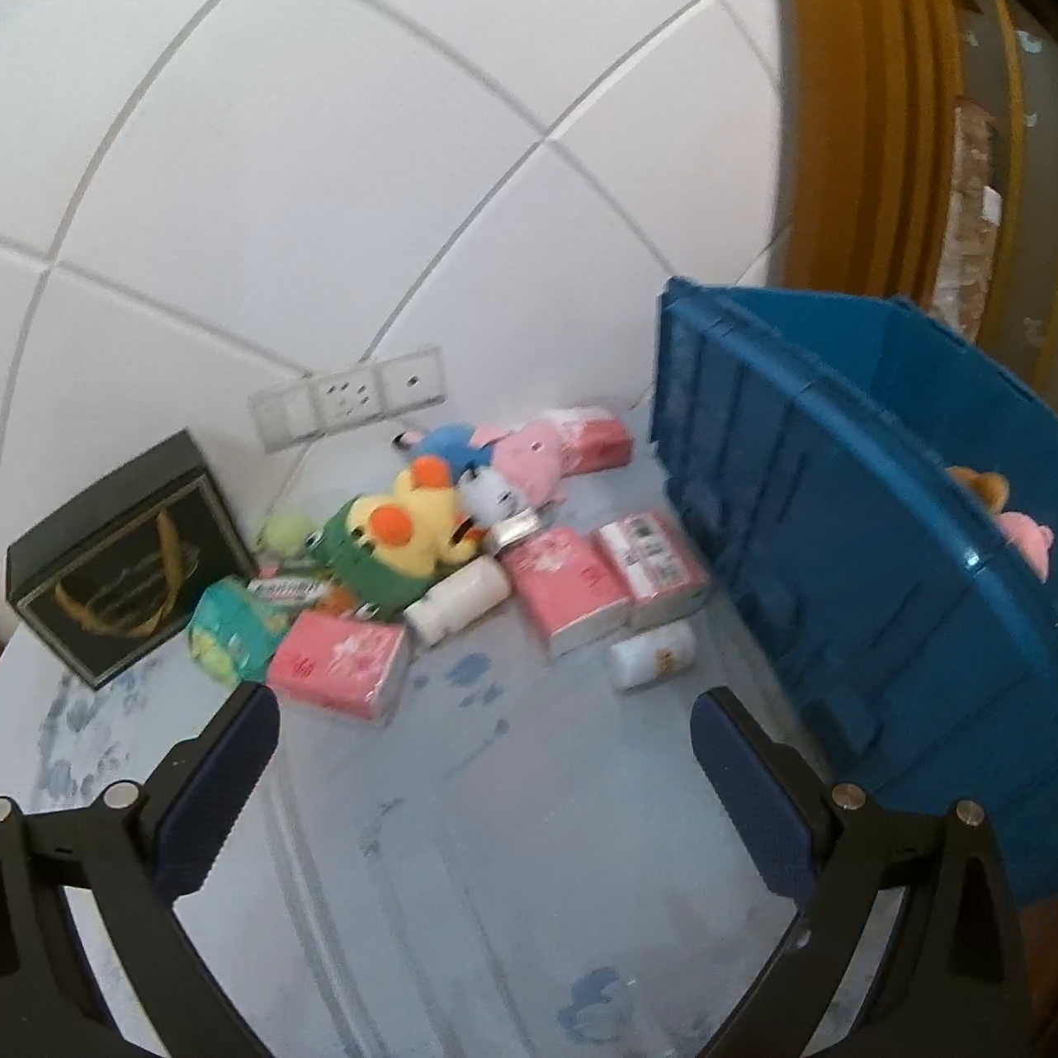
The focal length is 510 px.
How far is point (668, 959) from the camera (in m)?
0.276
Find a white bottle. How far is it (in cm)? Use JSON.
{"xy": [479, 586], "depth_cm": 50.4}
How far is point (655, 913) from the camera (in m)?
0.308
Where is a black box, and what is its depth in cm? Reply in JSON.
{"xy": [112, 575], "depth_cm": 43.2}
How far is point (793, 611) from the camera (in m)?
0.334
